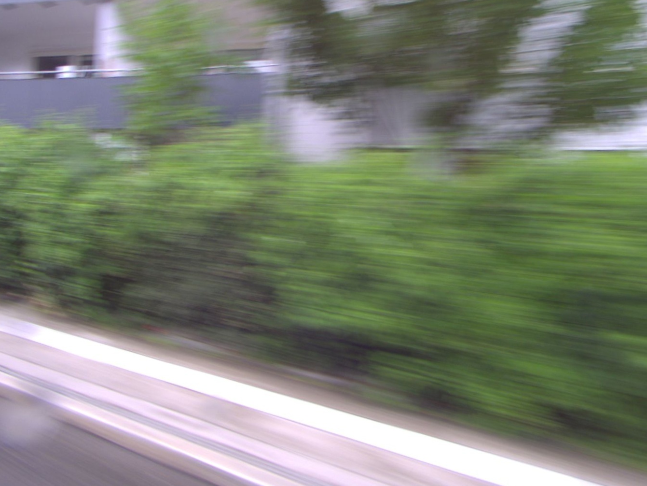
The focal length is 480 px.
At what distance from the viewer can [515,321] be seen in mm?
4104

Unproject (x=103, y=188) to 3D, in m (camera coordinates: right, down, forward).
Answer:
(-2.86, -0.68, 6.10)

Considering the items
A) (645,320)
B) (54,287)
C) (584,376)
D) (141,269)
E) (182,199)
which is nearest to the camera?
(645,320)

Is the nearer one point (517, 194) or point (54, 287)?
point (517, 194)

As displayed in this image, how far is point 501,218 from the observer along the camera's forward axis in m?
4.52

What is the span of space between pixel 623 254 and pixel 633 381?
3.22 ft

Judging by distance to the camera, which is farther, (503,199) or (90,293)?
(90,293)

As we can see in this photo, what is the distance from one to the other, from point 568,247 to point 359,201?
181 cm

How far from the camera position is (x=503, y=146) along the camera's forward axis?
170 inches

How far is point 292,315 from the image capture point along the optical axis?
5.28m

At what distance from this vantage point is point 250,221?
16.9 feet

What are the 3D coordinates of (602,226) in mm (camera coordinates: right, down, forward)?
(2258, -127, 3936)

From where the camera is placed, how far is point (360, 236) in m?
4.39

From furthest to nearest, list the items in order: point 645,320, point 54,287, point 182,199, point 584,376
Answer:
point 54,287 → point 182,199 → point 584,376 → point 645,320

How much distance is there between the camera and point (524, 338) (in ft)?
13.2

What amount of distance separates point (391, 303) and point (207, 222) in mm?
2314

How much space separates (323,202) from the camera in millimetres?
4558

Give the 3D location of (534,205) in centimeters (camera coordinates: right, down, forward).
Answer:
(190, -32, 436)

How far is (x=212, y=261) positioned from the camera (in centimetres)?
553

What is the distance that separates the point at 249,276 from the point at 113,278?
241cm

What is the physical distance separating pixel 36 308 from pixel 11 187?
1.72 metres

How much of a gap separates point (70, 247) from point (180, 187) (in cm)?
206

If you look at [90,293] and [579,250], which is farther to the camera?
[90,293]
